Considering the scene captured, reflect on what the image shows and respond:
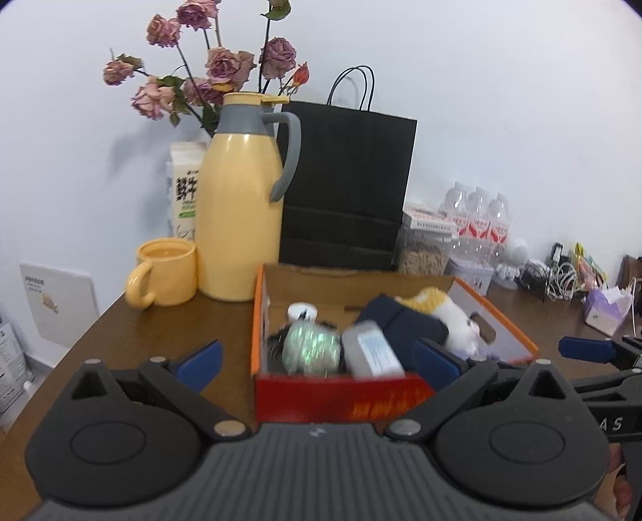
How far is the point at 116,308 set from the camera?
0.38 meters

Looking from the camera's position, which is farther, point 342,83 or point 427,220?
point 342,83

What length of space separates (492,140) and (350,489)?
2.583 ft

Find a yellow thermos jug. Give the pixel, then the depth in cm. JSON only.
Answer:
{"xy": [240, 216], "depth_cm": 41.0}

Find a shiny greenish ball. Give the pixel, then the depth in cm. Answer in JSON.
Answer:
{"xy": [310, 346], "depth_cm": 30.0}

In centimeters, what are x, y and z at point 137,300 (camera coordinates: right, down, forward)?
(-24.8, 4.5, 35.6)

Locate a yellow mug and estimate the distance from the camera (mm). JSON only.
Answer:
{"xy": [164, 277], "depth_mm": 393}

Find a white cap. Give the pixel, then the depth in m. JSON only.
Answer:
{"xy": [301, 309], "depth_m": 0.424}

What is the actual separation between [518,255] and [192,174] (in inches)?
30.07

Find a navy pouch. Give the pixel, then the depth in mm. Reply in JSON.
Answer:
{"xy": [401, 325], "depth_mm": 336}

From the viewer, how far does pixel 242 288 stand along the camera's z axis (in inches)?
17.61

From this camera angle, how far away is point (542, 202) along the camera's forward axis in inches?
25.96

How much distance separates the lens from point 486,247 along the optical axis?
0.65 metres

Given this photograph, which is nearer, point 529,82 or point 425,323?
point 425,323

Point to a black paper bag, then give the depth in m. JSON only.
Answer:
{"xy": [345, 192], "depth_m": 0.550}

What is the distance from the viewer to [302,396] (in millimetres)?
233

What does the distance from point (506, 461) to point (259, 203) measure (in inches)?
16.15

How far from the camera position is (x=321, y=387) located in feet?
0.76

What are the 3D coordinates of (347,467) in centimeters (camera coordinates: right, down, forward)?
(0.5, 3.8, 4.7)

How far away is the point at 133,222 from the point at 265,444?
2.599ft

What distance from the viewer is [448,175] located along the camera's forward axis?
64.2 cm

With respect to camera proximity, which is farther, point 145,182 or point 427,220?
point 145,182

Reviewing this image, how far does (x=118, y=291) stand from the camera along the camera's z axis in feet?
2.44
